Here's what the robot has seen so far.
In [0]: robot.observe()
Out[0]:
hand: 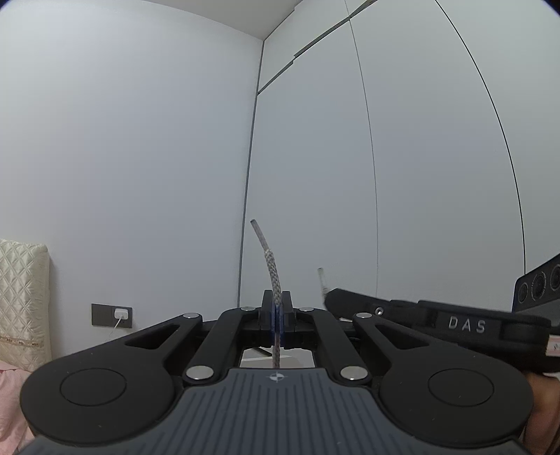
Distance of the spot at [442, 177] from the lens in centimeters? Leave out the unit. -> 45.7
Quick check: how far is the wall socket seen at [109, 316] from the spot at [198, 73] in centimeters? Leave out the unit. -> 123.0
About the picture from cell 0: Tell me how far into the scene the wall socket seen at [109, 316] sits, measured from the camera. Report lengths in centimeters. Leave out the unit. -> 83.7
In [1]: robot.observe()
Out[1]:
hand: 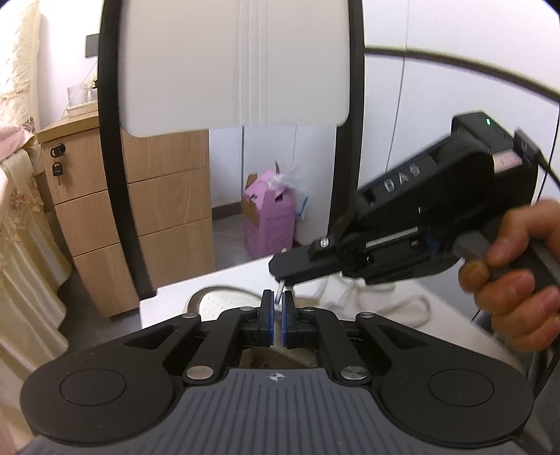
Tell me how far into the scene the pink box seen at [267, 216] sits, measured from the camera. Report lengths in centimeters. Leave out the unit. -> 84.9
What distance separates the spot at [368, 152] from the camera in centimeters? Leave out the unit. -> 60.4
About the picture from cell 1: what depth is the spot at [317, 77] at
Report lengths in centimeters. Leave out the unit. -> 29.2
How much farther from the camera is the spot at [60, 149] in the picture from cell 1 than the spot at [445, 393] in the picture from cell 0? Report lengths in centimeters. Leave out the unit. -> 33.0
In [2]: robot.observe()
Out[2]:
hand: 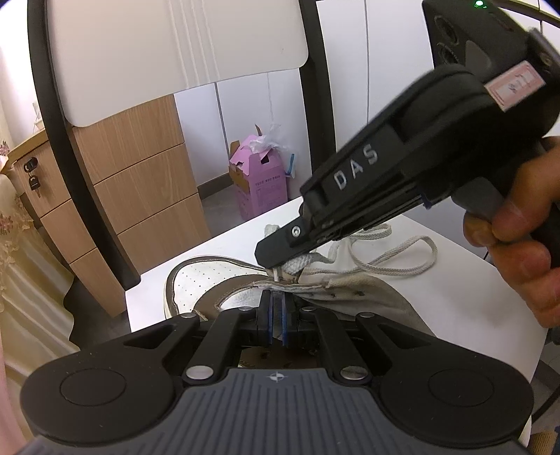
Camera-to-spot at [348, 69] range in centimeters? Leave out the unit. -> 48.9
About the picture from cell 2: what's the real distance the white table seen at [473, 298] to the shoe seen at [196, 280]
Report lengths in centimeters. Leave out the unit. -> 25.8
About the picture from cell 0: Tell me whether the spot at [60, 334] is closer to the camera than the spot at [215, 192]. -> Yep
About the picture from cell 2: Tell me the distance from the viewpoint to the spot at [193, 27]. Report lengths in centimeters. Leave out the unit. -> 19.8
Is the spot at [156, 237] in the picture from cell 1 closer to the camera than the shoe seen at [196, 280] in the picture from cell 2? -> Nope
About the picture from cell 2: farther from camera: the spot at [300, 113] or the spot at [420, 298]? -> spot at [300, 113]
